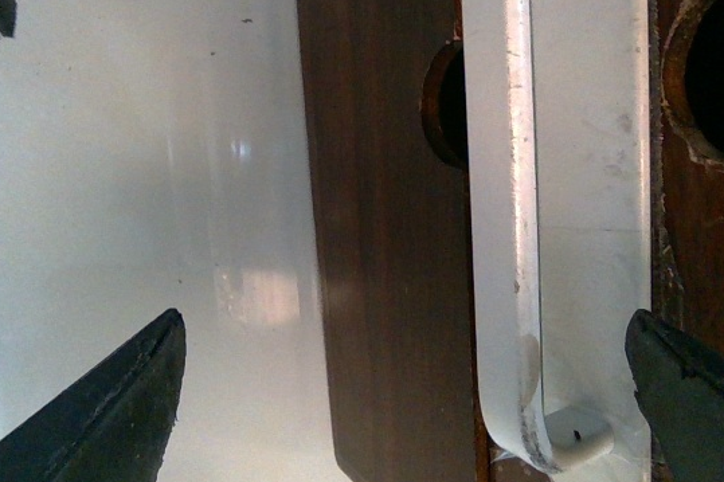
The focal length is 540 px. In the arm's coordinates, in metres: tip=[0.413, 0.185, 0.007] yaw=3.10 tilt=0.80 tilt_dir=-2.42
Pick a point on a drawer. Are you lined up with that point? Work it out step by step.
Drawer: at (587, 148)
Spot straight below the gripper: (153, 255)
Error right in the image: about 0.045 m
Error up in the image: about 0.037 m
Image right, in the arm's axes = (cos(yaw), sin(yaw)) = (cos(3.10), sin(3.10)) = (-0.999, 0.042)
Image up, in the arm's axes = (-sin(yaw), cos(yaw)) = (-0.042, -0.999)
Move = error right * image right + error up * image up = 0.045 * (-0.999, 0.042) + 0.037 * (-0.042, -0.999) = (-0.047, -0.035) m
Target = tip + move = (0.413, 0.185) + (-0.047, -0.035) = (0.366, 0.150) m
Length of the move = sqrt((-0.047)^2 + (-0.035)^2) = 0.059 m
Lined up (within 0.02 m)? 0.059 >= 0.02, so no
